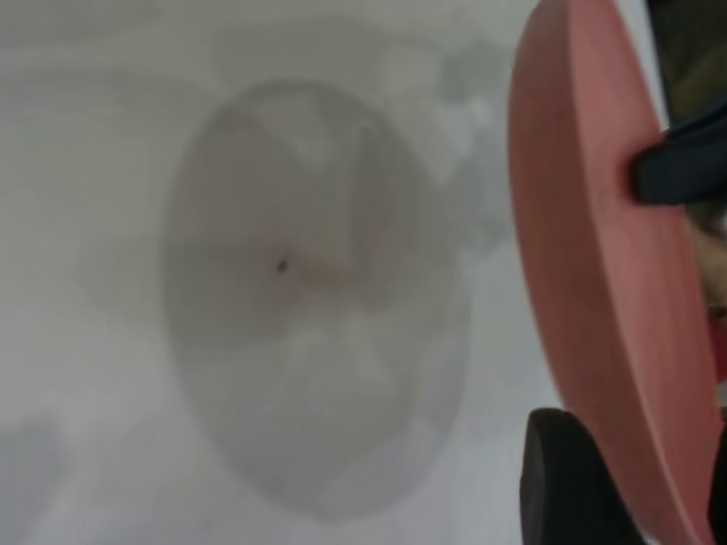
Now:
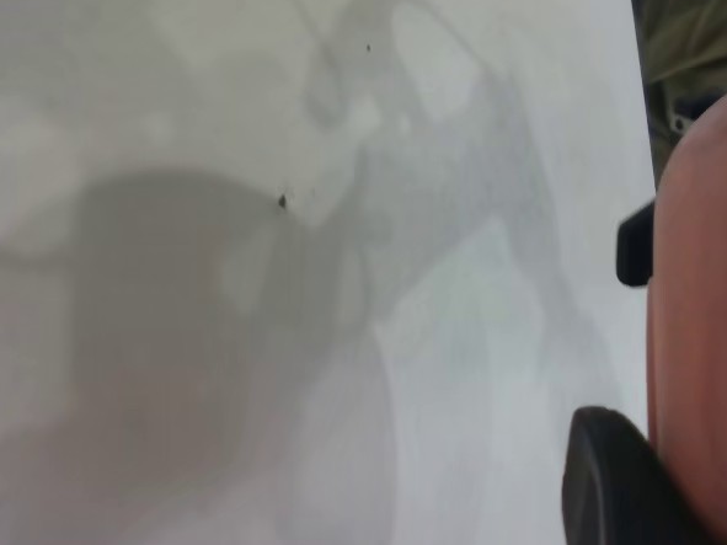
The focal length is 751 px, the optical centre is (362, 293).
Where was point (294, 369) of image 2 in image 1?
[303, 410]
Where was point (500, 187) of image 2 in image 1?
[507, 245]
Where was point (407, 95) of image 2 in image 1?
[410, 170]
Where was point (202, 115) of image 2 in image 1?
[218, 202]
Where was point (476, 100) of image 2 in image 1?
[481, 168]
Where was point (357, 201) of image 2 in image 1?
[362, 264]
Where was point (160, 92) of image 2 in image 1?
[182, 187]
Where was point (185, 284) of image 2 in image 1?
[203, 340]
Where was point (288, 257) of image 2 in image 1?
[296, 315]
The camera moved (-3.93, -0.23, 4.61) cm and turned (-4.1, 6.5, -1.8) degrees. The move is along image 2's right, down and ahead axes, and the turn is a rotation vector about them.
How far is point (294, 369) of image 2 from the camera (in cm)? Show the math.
Same point in image 1: (303, 410)
Lens distortion: small
Without the rotation = (303, 410) rotated by (4.1, -6.5, 1.8) degrees = (214, 354)
Disparity in x = 214 - 294 = -80 px
Pixels from centre = 214 - 362 = -148 px
Depth = (focal length * move right - pixels from centre * move ahead) / disparity = (751 * (-3.93) - (-148) * 4.61) / (-80) = (-2951.43 - (-682.28)) / (-80) = -2269.15 / (-80) = 28.4 cm
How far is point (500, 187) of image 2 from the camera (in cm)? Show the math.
Same point in image 1: (507, 245)
Lens distortion: small
Without the rotation = (507, 245) rotated by (4.1, -6.5, 1.8) degrees = (423, 195)
Disparity in x = 423 - 500 = -77 px
Pixels from centre = 423 - 362 = 61 px
Depth = (focal length * move right - pixels from centre * move ahead) / disparity = (751 * (-3.93) - 61 * 4.61) / (-77) = (-2951.43 - 281.21) / (-77) = -3232.64 / (-77) = 42.0 cm
